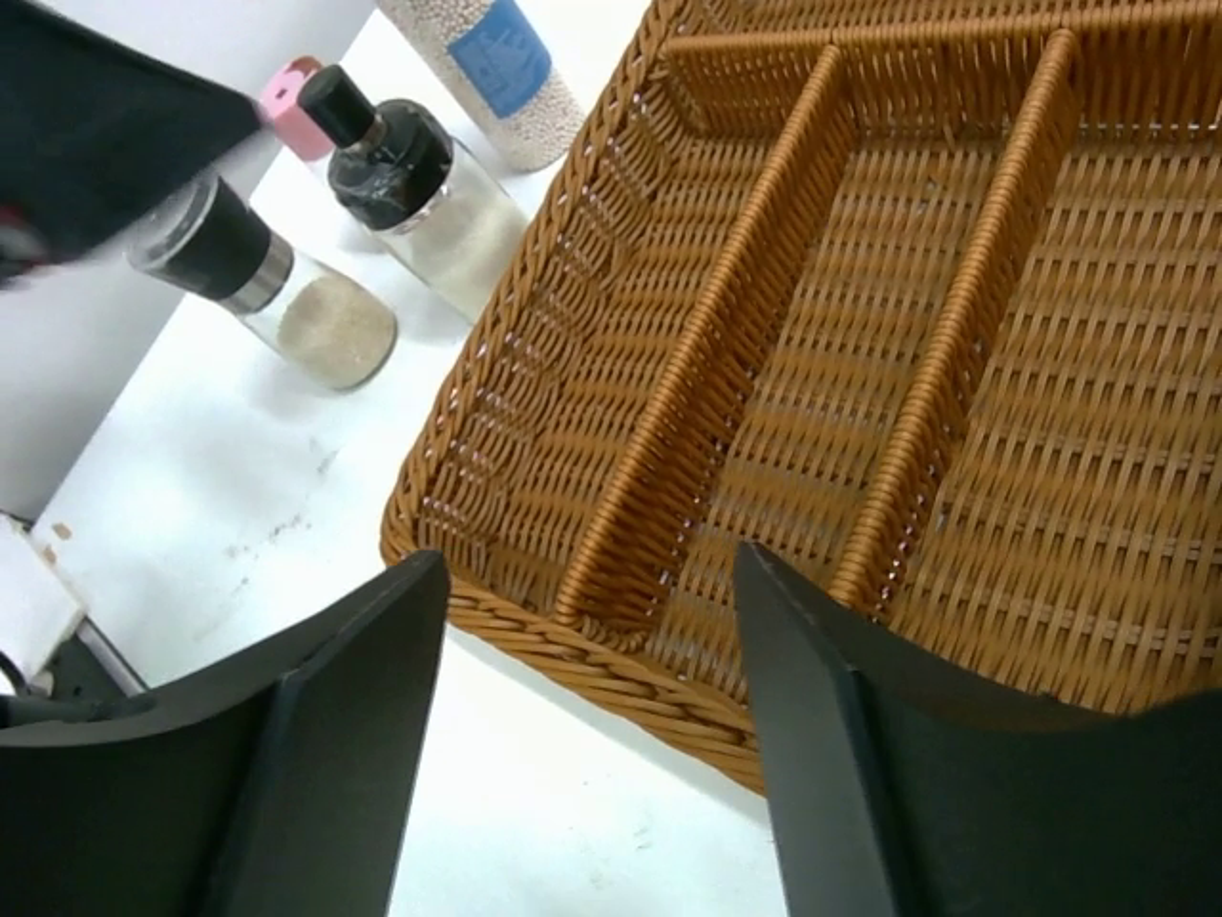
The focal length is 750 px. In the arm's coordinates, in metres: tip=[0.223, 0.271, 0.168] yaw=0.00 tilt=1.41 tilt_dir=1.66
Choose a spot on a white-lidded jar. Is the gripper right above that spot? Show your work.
White-lidded jar: at (485, 52)
Where the gripper would land: (795, 697)
Offset right in the image: about -0.096 m
Offset up in the image: about 0.323 m
Image right, in the arm's axes = (cos(yaw), sin(yaw)) = (cos(0.00), sin(0.00)) = (1.000, 0.000)
Image up, in the arm's axes = (-sin(yaw), cos(yaw)) = (0.000, 1.000)
Move = offset right * image right + offset up * image up = -0.096 * (1.000, 0.000) + 0.323 * (0.000, 1.000) = (-0.096, 0.323) m
New position = tip + move = (0.223, 0.271) + (-0.096, 0.323) = (0.127, 0.594) m
Length of the move = sqrt((-0.096)^2 + 0.323^2) = 0.337 m
Lined up (within 0.02 m)? 0.337 >= 0.02, so no
